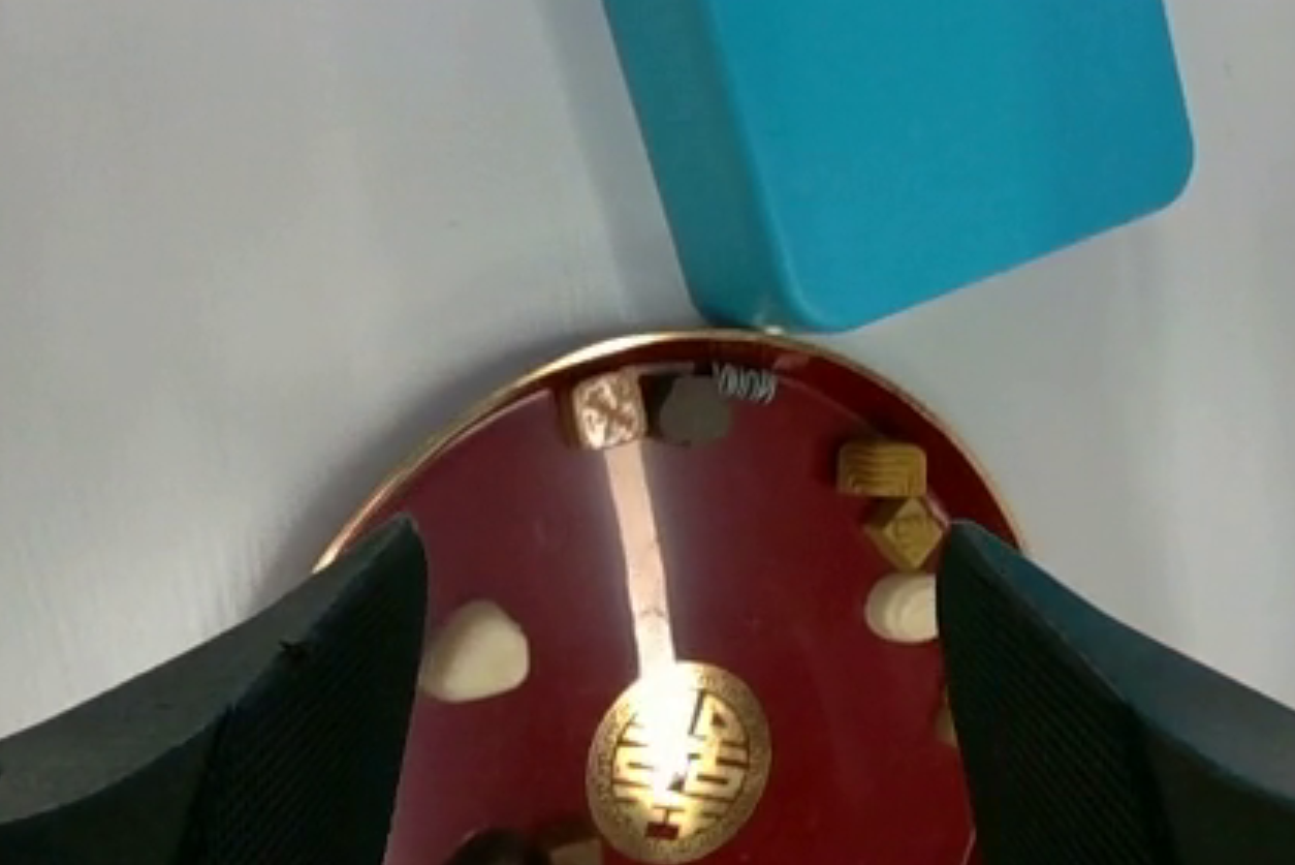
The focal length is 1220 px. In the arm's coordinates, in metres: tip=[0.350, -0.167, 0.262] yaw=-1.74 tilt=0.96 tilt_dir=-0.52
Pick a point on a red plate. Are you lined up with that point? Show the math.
Red plate: pixel (735, 531)
Spot straight below the gripper: (329, 471)
Offset right in the image ~ 0.139 m
Offset up in the image ~ -0.024 m
Image right, in the arm's axes = (cos(yaw), sin(yaw)) = (cos(-1.74), sin(-1.74)) = (-0.168, -0.986)
Image up, in the arm's axes = (-sin(yaw), cos(yaw)) = (0.986, -0.168)
Move = offset right * image right + offset up * image up = 0.139 * (-0.168, -0.986) + (-0.024) * (0.986, -0.168) = (-0.047, -0.133) m
Goal = tip + move = (0.350, -0.167) + (-0.047, -0.133) = (0.303, -0.300) m
Length of the move = sqrt((-0.047)**2 + (-0.133)**2) = 0.141 m
Lined up (within 0.02 m)? 0.141 >= 0.02, so no
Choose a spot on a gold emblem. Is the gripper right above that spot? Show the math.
Gold emblem: pixel (680, 758)
Spot straight below the gripper: (329, 471)
Offset right in the image ~ 0.119 m
Offset up in the image ~ -0.102 m
Image right, in the arm's axes = (cos(yaw), sin(yaw)) = (cos(-1.74), sin(-1.74)) = (-0.168, -0.986)
Image up, in the arm's axes = (-sin(yaw), cos(yaw)) = (0.986, -0.168)
Move = offset right * image right + offset up * image up = 0.119 * (-0.168, -0.986) + (-0.102) * (0.986, -0.168) = (-0.121, -0.100) m
Goal = tip + move = (0.350, -0.167) + (-0.121, -0.100) = (0.229, -0.267) m
Length of the move = sqrt((-0.121)**2 + (-0.100)**2) = 0.157 m
Lined up (within 0.02 m)? 0.157 >= 0.02, so no
